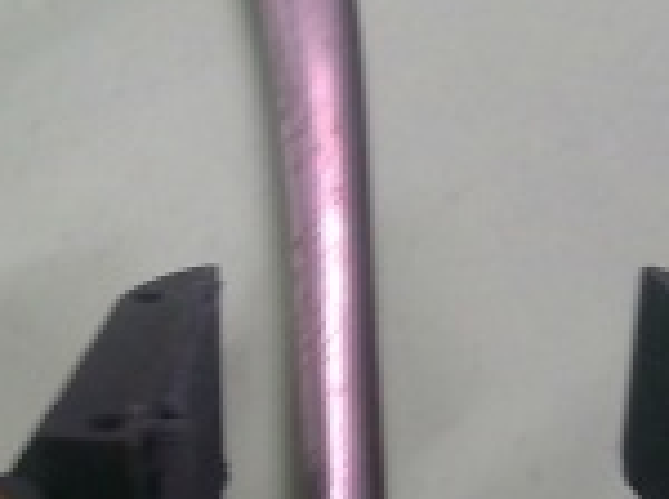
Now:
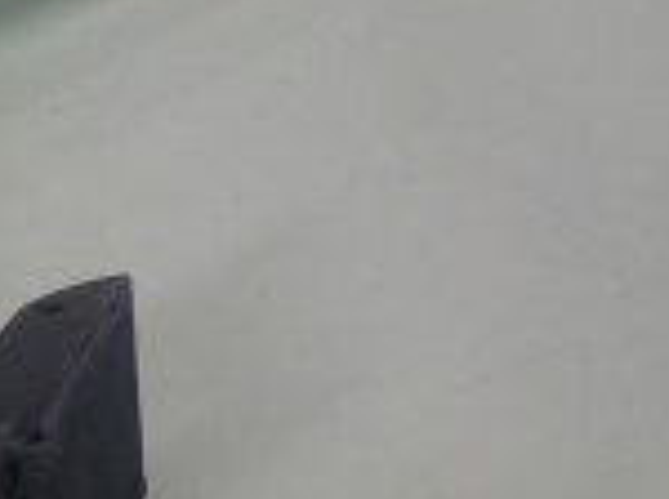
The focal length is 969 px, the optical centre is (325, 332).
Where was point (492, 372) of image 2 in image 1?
[548, 468]
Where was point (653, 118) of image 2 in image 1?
out of view
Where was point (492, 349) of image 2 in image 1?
[550, 436]
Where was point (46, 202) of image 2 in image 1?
out of view
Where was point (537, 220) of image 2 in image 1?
[621, 248]
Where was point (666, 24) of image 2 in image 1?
out of view
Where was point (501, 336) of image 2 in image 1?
[564, 416]
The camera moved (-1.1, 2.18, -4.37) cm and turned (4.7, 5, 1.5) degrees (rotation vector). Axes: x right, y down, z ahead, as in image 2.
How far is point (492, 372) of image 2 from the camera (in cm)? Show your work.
Match in image 1: (548, 468)
Lens distortion: small
Without the rotation = (548, 468) rotated by (-4.7, -5, -1.5) degrees = (468, 542)
Disparity in y = 542 − 372 = 170 px
Pixels from centre = 542 − 332 = 210 px
Depth = (focal length × move down − pixels from centre × move ahead) ÷ disparity = (969 × 2.18 − 210 × (-4.37)) ÷ 170 = (2112.42 − (-917.7)) ÷ 170 = 3030.12 ÷ 170 = 17.8 cm
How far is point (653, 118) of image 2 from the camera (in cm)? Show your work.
Match in image 1: out of view, so can't triangulate
Depth ≈ 23.7 cm
